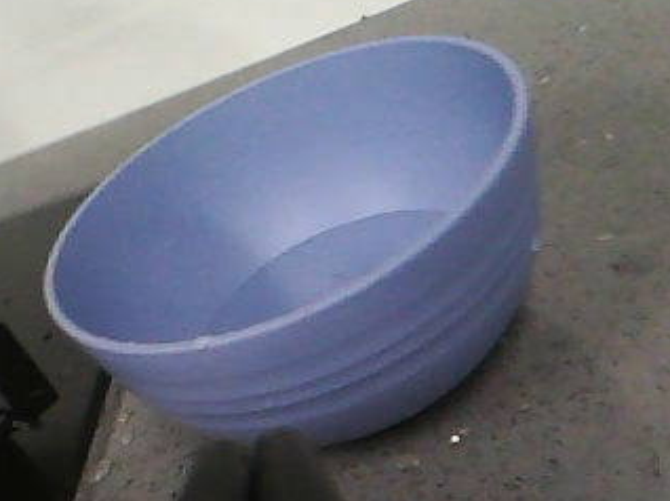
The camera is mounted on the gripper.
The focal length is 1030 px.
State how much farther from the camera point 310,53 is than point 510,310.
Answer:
28.9 centimeters farther.
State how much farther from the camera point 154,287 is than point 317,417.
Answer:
9.1 centimeters farther.
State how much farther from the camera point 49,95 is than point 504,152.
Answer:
36.4 centimeters farther.
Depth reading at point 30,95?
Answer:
Approximately 60.8 centimeters.
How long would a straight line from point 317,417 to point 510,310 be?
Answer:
Estimated: 5.9 centimeters.
